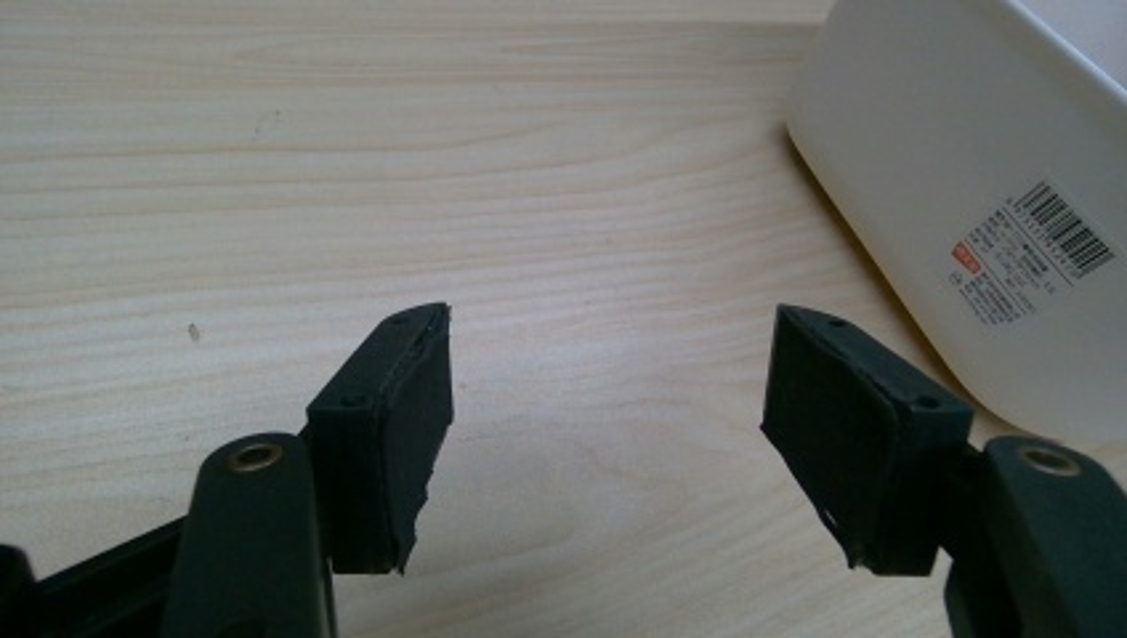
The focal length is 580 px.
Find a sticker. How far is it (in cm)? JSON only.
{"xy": [1019, 261], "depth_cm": 15.1}
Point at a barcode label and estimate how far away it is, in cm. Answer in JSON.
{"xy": [1045, 216], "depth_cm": 14.3}
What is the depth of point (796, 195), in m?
0.225
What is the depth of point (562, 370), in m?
0.163
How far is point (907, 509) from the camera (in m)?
0.072
